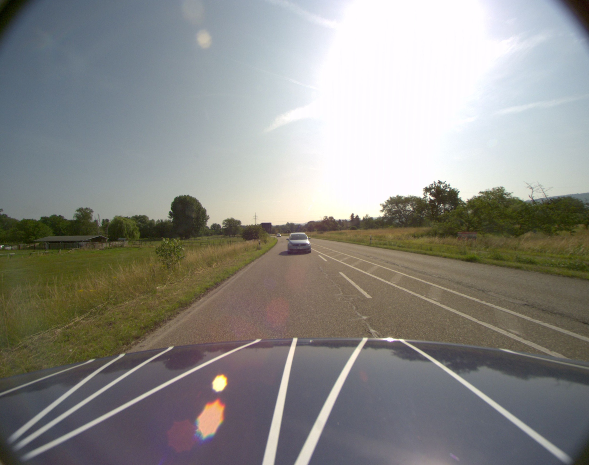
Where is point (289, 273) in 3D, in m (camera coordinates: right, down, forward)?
(-0.24, 1.59, 8.56)

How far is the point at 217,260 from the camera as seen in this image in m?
12.6

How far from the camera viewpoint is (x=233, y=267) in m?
10.2

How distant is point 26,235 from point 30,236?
2049mm

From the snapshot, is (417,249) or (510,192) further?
(510,192)

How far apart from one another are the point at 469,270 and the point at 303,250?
10266mm

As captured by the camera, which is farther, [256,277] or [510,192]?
[510,192]

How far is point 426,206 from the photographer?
36.6 meters

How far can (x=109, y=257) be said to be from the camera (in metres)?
34.4

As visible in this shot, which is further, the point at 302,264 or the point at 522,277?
the point at 302,264

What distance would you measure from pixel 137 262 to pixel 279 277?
27.4 meters

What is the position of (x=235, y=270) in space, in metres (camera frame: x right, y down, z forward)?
(-2.63, 1.57, 9.03)

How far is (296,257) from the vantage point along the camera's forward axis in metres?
13.8

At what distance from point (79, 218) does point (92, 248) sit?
32281mm

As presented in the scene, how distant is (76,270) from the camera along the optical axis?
70.7ft

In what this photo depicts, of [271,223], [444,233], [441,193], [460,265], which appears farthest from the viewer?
[271,223]

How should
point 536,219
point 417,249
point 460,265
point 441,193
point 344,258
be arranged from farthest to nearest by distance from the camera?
1. point 441,193
2. point 536,219
3. point 417,249
4. point 344,258
5. point 460,265

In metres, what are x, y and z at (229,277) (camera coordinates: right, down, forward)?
(-2.56, 1.64, 7.99)

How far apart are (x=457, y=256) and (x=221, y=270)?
42.7 feet

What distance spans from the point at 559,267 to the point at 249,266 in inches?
503

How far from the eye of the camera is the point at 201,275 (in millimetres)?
9469

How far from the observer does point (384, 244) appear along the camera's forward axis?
2094 centimetres

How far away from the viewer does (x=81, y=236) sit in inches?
2498
